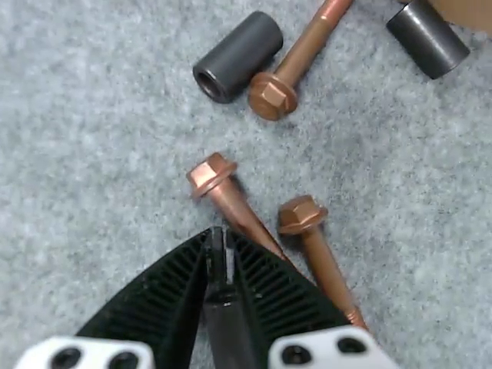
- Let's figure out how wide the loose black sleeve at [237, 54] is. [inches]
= 0.6
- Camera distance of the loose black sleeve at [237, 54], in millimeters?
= 123
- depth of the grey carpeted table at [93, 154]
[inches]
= 4.8
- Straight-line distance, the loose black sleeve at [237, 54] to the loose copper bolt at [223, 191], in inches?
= 1.9
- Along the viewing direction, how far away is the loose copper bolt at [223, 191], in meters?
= 0.121
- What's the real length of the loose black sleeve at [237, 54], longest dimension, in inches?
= 1.5
